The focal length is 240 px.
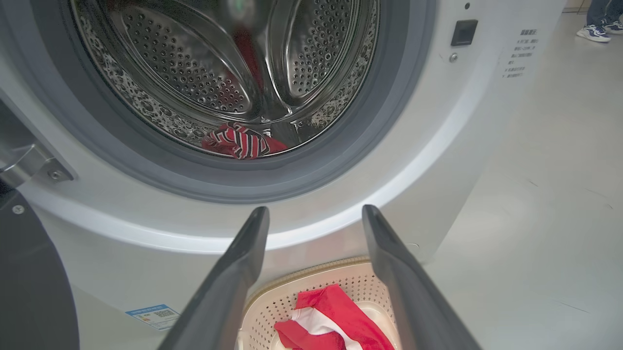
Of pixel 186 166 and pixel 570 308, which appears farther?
pixel 570 308

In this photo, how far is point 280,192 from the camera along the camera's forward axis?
29.3 centimetres

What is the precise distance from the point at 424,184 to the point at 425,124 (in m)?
0.081

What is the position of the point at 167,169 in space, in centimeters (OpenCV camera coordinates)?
(-14.2, 0.2, 23.6)

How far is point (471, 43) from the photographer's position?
21.9cm

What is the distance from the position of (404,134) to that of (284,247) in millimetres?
210

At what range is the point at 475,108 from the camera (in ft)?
0.800

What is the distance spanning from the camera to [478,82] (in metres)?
0.232

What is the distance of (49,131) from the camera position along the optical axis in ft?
0.599

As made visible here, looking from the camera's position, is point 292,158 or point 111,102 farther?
point 292,158

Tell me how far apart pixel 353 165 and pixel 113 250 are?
288mm

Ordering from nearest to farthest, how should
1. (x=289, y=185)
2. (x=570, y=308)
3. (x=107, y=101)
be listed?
(x=107, y=101), (x=289, y=185), (x=570, y=308)

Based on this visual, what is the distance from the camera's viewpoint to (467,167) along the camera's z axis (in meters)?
0.302

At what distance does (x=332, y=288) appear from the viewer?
38.3 centimetres

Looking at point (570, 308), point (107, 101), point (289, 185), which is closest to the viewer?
point (107, 101)

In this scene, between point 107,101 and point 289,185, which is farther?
point 289,185

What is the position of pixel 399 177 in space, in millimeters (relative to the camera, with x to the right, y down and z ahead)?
(113, 12, 304)

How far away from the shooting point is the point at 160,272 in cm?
29.5

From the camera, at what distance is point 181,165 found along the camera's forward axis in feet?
0.850

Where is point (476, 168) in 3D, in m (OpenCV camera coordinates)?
(0.216, 0.001, 0.307)

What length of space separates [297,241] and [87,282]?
0.258 meters

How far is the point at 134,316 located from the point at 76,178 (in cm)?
25.3

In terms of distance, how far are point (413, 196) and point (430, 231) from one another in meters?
0.120
